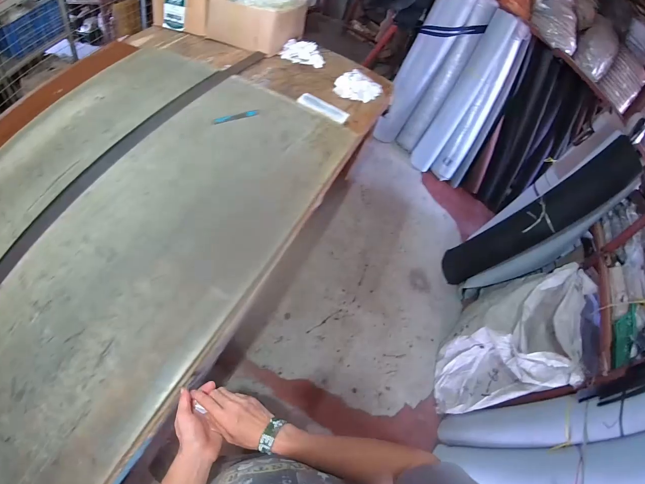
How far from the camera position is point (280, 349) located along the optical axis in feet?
4.491

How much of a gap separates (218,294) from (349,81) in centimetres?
99.8

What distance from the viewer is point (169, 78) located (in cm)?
91.5

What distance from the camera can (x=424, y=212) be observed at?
210.5 centimetres

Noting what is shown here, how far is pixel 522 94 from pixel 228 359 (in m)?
2.630

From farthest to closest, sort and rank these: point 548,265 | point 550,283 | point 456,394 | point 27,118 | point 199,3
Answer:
point 548,265
point 456,394
point 550,283
point 199,3
point 27,118

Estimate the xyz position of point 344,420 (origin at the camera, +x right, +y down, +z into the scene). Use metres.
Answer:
(0.134, 0.836, 1.300)

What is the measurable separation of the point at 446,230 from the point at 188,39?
76.39 inches

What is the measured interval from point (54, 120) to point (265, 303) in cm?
120.1

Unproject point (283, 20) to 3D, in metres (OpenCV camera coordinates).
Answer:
(-0.110, -0.887, 1.004)

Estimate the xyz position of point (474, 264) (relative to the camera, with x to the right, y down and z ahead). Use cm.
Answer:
(93.9, 12.4, 173.1)

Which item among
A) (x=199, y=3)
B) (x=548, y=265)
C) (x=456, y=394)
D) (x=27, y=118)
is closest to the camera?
(x=27, y=118)

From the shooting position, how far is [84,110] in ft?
2.464

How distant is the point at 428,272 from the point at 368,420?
3.050 ft

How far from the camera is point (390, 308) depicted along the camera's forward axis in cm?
165.9

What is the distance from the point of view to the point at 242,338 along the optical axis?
4.268 ft

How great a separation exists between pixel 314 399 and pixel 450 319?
95.6 centimetres

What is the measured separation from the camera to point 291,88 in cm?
104.7

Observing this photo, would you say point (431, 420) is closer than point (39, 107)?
No

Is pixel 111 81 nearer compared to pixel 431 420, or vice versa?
pixel 111 81

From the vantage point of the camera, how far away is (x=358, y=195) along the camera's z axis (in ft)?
6.393

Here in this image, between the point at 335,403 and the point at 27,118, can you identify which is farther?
the point at 335,403

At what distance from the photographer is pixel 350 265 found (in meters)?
1.706
